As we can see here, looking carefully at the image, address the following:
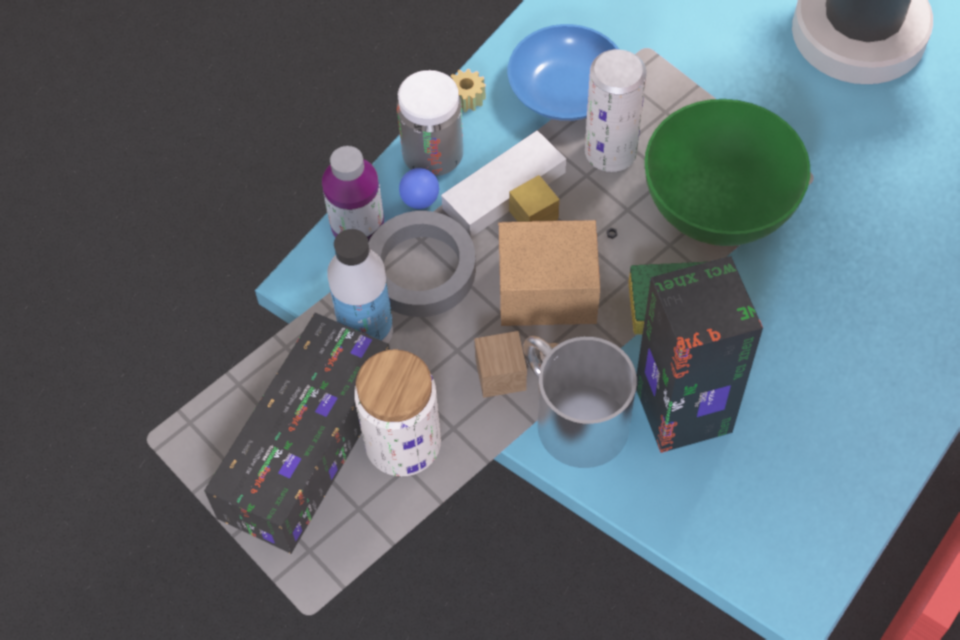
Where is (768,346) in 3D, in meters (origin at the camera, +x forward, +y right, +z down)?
(1.418, 0.271, 0.025)

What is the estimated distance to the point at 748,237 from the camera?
55.45 inches

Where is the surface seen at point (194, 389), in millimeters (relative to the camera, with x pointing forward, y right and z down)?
(2193, -415, 101)

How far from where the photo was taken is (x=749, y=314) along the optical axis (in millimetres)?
1209

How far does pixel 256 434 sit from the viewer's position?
1.31 metres

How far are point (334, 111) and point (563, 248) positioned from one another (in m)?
1.12

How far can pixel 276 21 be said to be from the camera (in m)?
2.53

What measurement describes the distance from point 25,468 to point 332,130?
713 mm

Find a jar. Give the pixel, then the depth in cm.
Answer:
(430,122), 144.0 cm

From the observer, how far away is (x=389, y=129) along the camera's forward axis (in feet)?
7.93

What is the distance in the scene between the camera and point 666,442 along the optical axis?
1348mm

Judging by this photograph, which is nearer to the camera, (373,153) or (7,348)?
(7,348)

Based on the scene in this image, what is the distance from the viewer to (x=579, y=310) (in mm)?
1410

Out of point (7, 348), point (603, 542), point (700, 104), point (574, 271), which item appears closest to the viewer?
point (574, 271)

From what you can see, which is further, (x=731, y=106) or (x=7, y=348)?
(x=7, y=348)

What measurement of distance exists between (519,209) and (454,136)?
0.315 feet

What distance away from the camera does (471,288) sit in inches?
57.30

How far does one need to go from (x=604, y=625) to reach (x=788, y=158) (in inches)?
31.03
